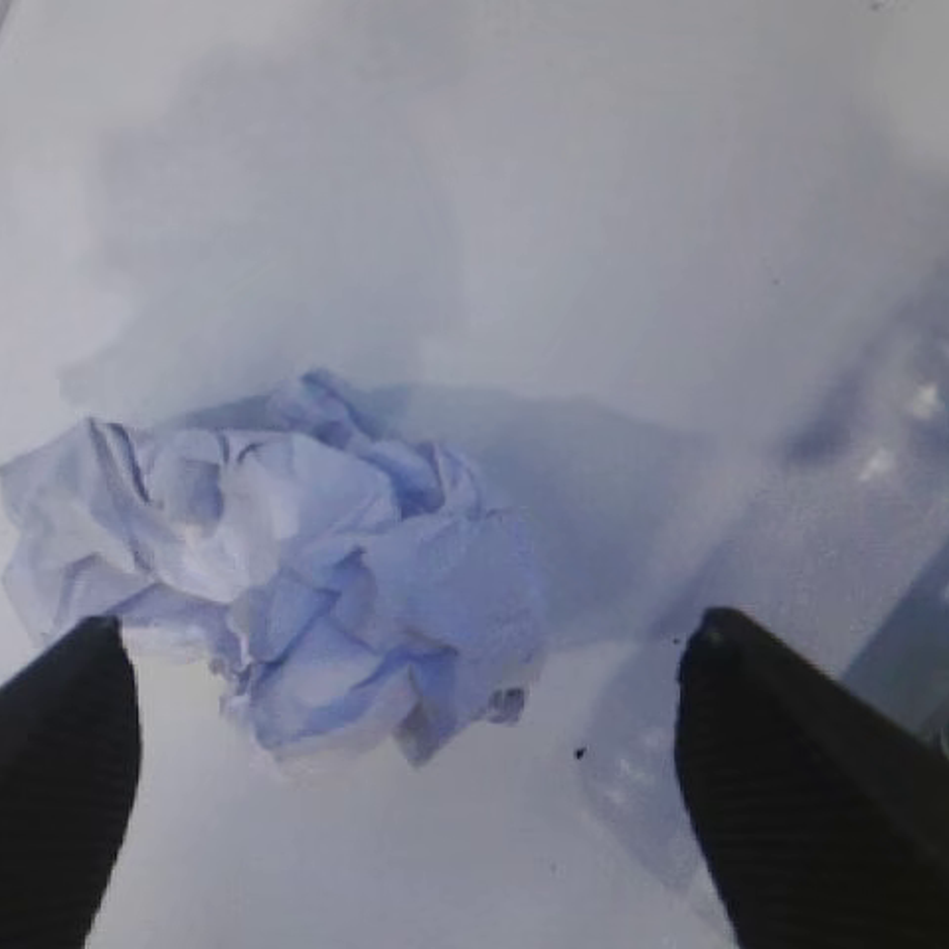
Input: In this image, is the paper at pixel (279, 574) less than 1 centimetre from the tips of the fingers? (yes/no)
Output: no
